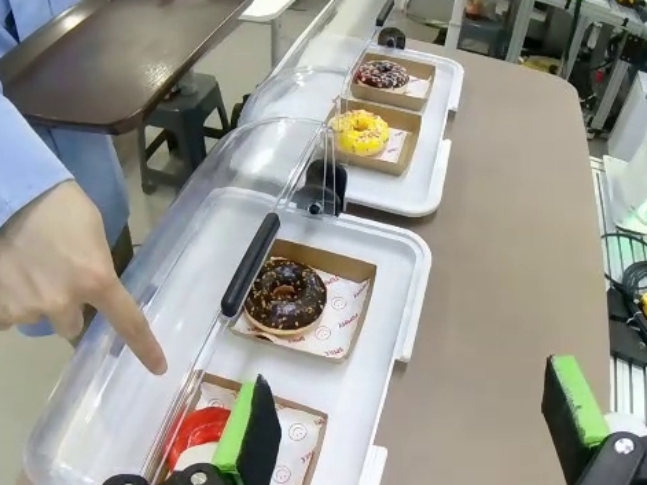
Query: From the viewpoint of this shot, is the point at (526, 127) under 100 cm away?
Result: yes
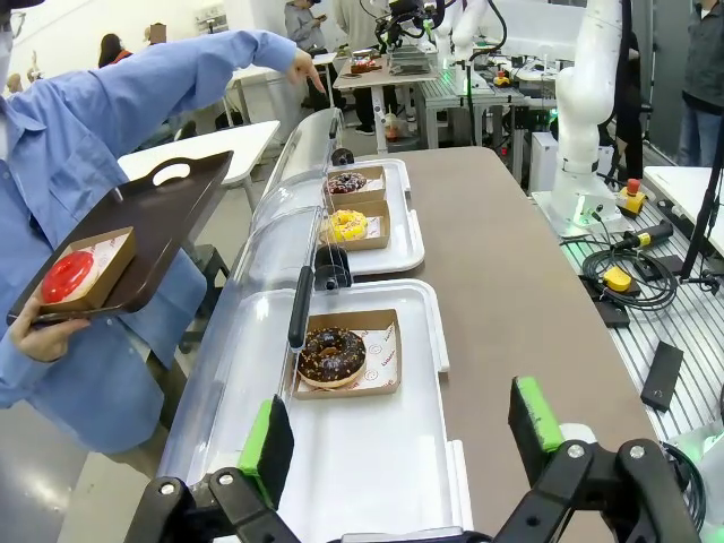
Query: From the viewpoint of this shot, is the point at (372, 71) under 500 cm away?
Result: yes
